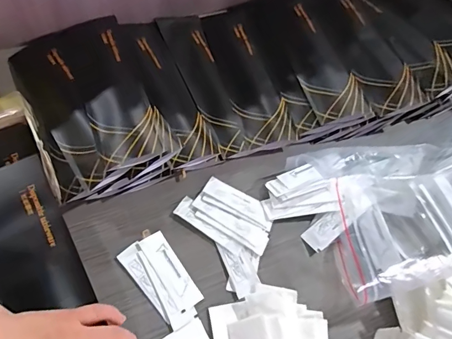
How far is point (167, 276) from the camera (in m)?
0.440
